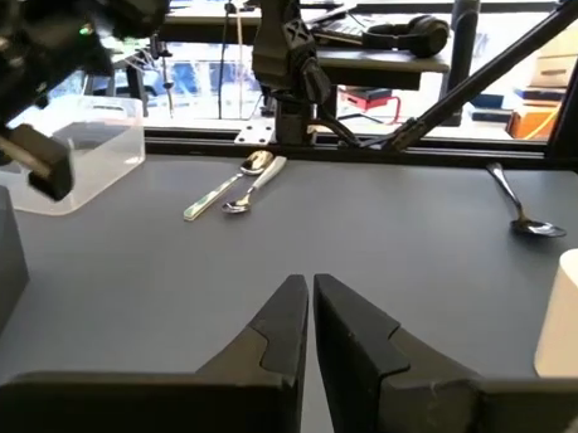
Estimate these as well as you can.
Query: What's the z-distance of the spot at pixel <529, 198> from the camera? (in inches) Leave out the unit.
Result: 19.0
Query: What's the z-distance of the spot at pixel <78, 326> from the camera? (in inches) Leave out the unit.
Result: 11.9
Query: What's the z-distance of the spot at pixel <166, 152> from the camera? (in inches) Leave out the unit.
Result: 23.3
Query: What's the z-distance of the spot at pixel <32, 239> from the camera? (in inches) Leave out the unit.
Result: 15.8
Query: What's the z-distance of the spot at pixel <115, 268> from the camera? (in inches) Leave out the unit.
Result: 14.3
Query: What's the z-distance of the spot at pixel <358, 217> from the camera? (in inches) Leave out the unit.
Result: 17.4
